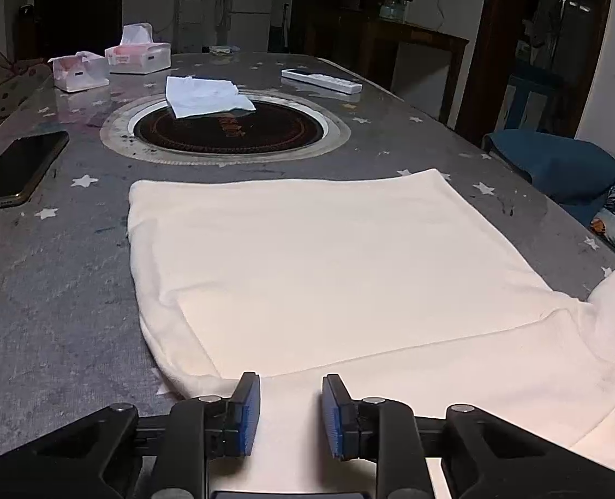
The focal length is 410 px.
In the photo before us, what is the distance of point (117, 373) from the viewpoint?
0.575 feet

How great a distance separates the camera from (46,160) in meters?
0.346

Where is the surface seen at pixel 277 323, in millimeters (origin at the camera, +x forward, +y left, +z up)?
(210, 16, -39)

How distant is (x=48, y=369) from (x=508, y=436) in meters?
0.201

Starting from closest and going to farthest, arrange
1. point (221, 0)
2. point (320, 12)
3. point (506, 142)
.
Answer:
point (506, 142)
point (320, 12)
point (221, 0)

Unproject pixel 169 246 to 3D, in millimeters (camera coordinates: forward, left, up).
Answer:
(249, 88, 3)

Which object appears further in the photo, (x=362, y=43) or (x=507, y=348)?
(x=362, y=43)

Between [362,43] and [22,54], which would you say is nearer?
[362,43]

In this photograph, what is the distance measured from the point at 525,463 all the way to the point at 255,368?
140mm

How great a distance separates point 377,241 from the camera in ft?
0.941

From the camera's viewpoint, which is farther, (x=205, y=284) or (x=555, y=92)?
(x=555, y=92)

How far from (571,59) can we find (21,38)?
5295 millimetres

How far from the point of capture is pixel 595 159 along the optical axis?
1.227m

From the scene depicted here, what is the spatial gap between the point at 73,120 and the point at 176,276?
403mm

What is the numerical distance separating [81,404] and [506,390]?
0.209 meters

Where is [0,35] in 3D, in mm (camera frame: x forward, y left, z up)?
(2596, 2843, 2129)

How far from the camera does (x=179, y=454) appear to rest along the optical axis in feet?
0.234

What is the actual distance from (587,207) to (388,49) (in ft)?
7.338

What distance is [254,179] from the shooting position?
1.176 ft

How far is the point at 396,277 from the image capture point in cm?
25.6

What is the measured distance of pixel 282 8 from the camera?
4.206m

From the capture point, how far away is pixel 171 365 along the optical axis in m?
0.172

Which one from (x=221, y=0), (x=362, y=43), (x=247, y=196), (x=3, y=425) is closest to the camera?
(x=3, y=425)
